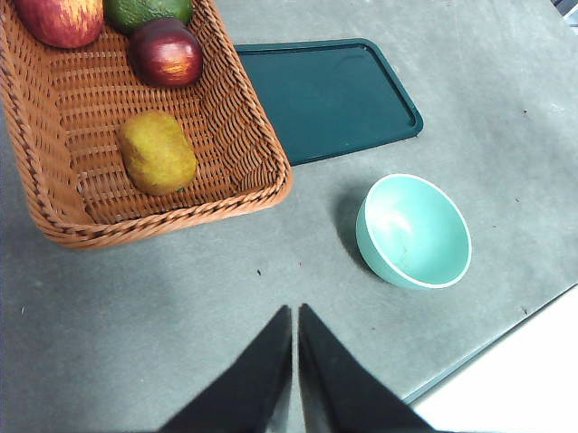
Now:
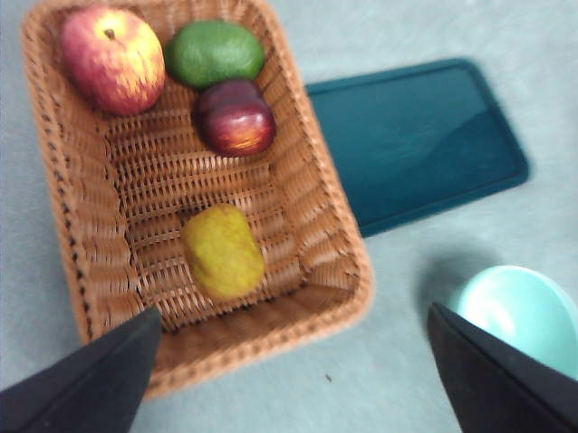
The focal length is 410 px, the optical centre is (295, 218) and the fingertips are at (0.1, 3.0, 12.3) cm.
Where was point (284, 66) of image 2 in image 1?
[210, 12]
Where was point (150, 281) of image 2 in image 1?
[90, 183]
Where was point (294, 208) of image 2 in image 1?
[223, 131]
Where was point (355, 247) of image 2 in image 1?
[276, 148]
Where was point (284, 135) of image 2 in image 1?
[212, 70]
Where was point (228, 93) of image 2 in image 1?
[160, 24]
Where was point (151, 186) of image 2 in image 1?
[90, 108]
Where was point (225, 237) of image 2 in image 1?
[160, 131]
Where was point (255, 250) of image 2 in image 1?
[187, 146]
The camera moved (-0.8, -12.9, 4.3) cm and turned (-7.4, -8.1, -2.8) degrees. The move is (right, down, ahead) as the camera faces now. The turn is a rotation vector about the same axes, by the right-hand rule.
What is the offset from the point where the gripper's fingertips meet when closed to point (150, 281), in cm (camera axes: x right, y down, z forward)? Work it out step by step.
In image 1: (90, 183)
Lens distortion: small
Without the rotation = (90, 183) rotated by (7.4, 8.1, 2.8) degrees = (158, 124)
Parallax in y = 124 − 281 = -157 px
Pixels from centre = 124 − 218 = -94 px
Depth = (focal length × move down − pixels from centre × move ahead) ÷ parallax = (410 × (-12.9) − (-94) × 4.3) ÷ (-157) = (-5289 − (-404.2)) ÷ (-157) = -4884.8 ÷ (-157) = 31.1 cm
Right of the camera = (x − centre x) × depth ÷ focal length = (150 − 295) × 31.1 ÷ 410 = -11.0 cm
Down from the camera = (y − centre y) × depth ÷ focal length = (281 − 218) × 31.1 ÷ 410 = 4.8 cm
Offset = (right, down, depth) − fingertips = (-11.0, 4.8, 31.1) − (0.1, 3.0, 12.3) = (-11.1, 1.8, 18.8) cm
Between the fingers? no
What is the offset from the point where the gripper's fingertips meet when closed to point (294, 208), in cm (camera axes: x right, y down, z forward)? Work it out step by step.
In image 1: (223, 131)
Lens distortion: small
Without the rotation = (223, 131) rotated by (7.4, 8.1, 2.8) degrees = (286, 73)
Parallax in y = 73 − 208 = -135 px
Pixels from centre = 73 − 218 = -145 px
Depth = (focal length × move down − pixels from centre × move ahead) ÷ parallax = (410 × (-12.9) − (-145) × 4.3) ÷ (-135) = (-5289 − (-623.5)) ÷ (-135) = -4665.5 ÷ (-135) = 34.6 cm
Right of the camera = (x − centre x) × depth ÷ focal length = (294 − 295) × 34.6 ÷ 410 = -0.1 cm
Down from the camera = (y − centre y) × depth ÷ focal length = (208 − 218) × 34.6 ÷ 410 = -0.8 cm
Offset = (right, down, depth) − fingertips = (-0.1, -0.8, 34.6) − (0.1, 3.0, 12.3) = (-0.2, -3.8, 22.3) cm
Between the fingers? no
